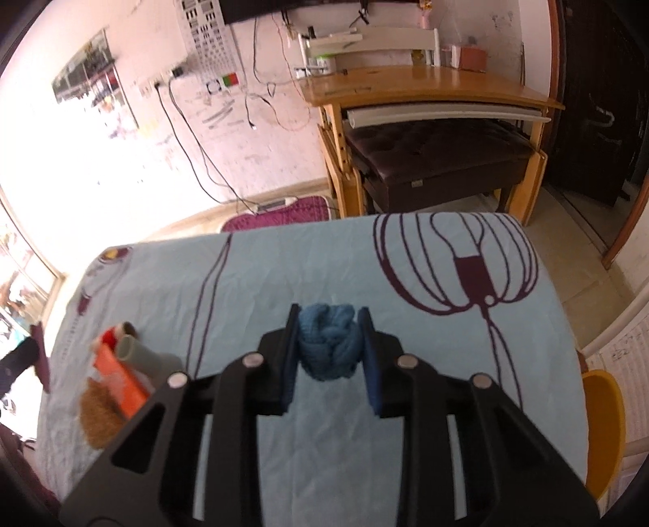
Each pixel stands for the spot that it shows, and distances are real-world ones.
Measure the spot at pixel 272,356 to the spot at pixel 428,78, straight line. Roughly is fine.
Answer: roughly 1.08 m
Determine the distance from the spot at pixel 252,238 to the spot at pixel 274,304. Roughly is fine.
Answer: roughly 0.08 m
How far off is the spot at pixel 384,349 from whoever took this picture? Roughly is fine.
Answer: roughly 0.08 m
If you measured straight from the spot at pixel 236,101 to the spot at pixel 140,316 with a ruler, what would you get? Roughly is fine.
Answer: roughly 1.28 m
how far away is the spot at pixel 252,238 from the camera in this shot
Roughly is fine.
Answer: roughly 0.22 m
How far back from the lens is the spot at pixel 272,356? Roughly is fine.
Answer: roughly 0.08 m
